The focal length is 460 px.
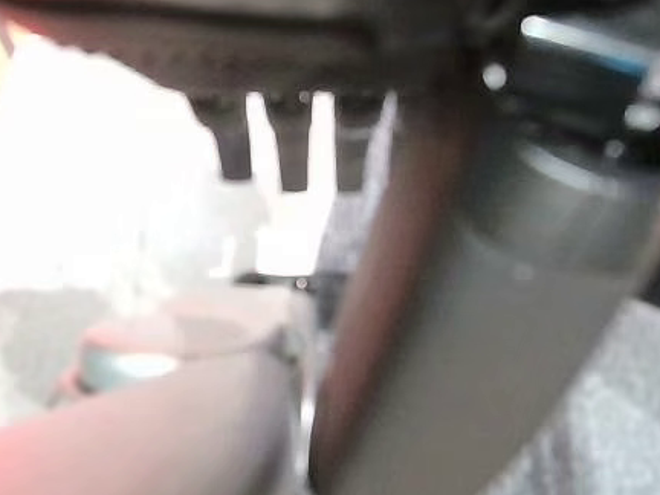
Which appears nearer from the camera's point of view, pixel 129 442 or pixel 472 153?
pixel 472 153

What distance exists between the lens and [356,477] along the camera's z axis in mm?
77

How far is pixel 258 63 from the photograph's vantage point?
59 millimetres

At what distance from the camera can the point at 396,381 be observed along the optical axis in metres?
0.061

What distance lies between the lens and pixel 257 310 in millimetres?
259

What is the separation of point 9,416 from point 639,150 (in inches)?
22.43

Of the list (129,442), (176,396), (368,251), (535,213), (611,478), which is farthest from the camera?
(611,478)

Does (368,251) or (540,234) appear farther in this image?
(368,251)

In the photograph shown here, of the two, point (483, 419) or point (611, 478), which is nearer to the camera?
point (483, 419)

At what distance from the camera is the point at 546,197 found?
0.043m

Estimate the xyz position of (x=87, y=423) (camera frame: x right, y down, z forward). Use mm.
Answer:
(-50, 36, 96)

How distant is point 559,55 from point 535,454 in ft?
1.830

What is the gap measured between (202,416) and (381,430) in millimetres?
63

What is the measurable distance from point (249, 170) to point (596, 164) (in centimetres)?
14.0

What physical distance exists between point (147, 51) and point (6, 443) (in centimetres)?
7.2

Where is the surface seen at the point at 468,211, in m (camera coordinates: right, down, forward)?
(0.014, -0.004, 0.047)

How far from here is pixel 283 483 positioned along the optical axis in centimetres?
11.9

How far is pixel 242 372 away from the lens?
164mm

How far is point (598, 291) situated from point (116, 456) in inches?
3.34

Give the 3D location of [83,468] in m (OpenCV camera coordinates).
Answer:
(-0.042, 0.038, 0.081)

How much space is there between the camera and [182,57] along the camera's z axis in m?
0.060

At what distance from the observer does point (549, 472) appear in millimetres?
508

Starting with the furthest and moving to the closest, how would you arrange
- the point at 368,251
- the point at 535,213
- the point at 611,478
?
the point at 611,478
the point at 368,251
the point at 535,213
